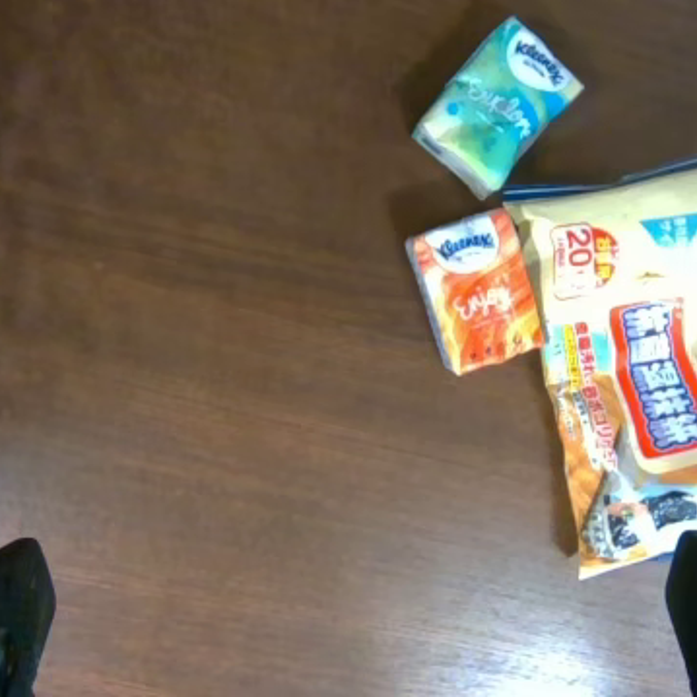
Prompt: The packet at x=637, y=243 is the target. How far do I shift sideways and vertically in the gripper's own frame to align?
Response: 14.1 centimetres right, 2.2 centimetres down

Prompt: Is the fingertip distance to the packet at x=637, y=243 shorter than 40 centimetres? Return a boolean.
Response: True

